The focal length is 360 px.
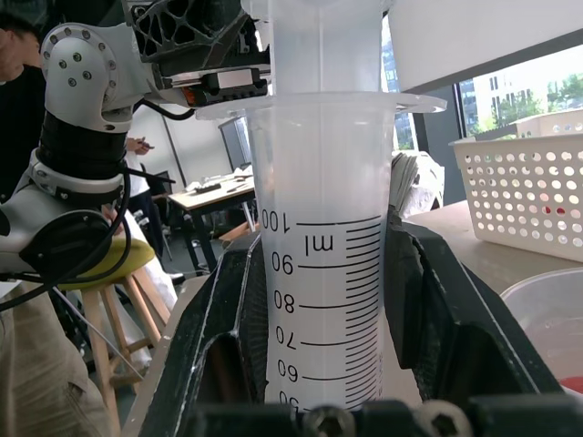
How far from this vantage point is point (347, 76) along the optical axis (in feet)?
0.245

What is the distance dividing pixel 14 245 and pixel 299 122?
0.890 ft

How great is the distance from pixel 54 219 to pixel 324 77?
260 mm

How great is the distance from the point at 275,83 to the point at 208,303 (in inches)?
1.92

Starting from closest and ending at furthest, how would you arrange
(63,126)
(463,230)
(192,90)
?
(192,90) < (63,126) < (463,230)

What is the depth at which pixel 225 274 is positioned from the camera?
0.072 m

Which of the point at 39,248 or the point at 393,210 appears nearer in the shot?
the point at 393,210

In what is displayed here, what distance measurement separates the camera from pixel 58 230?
0.865 feet

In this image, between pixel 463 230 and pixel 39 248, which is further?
pixel 463 230

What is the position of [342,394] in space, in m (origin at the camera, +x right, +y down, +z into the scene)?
(0.014, 0.044, 0.090)

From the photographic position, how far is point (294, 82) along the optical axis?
0.076m

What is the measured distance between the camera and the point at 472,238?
1.581 feet

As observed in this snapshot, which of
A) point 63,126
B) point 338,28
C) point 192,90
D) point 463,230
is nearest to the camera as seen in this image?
point 338,28

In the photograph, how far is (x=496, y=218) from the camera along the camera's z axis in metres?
0.417

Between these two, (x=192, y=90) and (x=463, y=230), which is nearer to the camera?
(x=192, y=90)

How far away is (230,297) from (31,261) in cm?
26.8

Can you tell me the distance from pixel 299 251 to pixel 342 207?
1.3 centimetres

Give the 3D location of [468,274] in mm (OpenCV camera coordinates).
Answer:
(33, 10, 65)

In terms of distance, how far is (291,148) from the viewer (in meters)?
0.074

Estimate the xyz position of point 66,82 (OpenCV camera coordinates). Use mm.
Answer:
(-136, -85, 220)

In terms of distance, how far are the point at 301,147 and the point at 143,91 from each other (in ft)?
0.648

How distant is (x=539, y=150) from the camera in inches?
13.46

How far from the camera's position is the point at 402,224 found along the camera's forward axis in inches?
3.26
